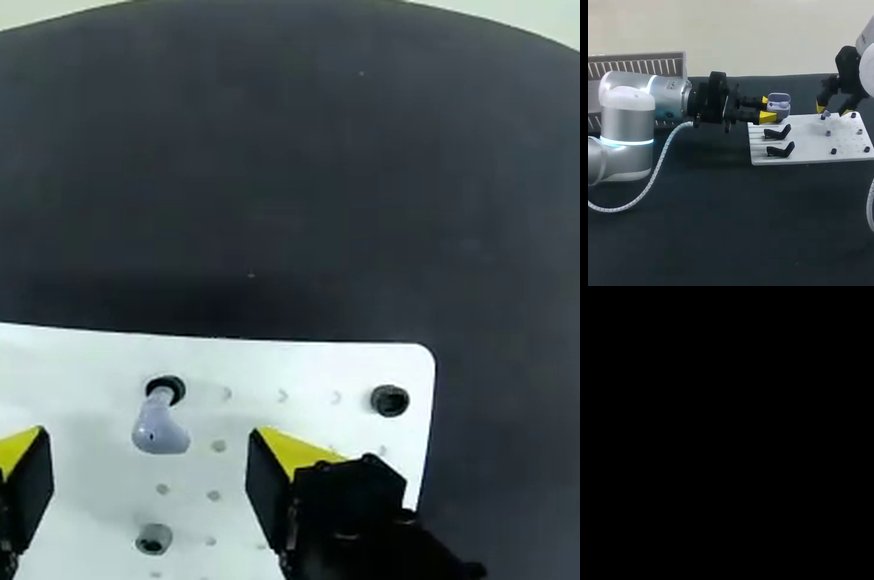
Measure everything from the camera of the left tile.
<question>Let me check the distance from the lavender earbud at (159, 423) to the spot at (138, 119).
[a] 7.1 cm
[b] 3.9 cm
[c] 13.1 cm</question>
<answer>c</answer>
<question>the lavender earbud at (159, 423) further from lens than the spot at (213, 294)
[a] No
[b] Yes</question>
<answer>a</answer>
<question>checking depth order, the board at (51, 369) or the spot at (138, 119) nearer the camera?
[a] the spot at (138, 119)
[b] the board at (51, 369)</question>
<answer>b</answer>
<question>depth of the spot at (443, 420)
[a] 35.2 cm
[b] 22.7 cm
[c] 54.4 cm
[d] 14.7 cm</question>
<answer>d</answer>
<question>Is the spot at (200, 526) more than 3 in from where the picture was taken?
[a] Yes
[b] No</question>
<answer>a</answer>
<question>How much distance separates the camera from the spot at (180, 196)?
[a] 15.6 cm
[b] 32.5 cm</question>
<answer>a</answer>
